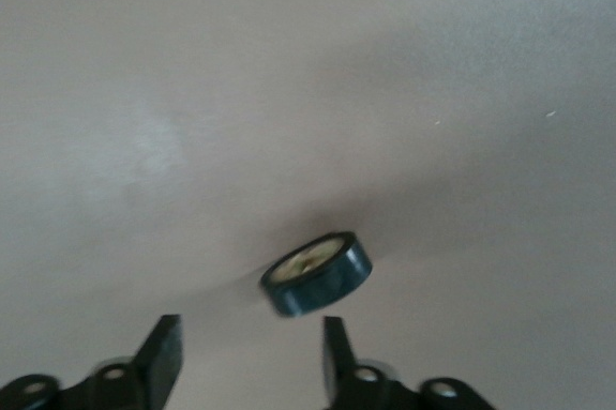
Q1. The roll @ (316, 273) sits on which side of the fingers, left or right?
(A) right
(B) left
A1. A

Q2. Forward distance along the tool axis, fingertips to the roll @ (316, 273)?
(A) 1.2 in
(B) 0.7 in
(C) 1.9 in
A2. A

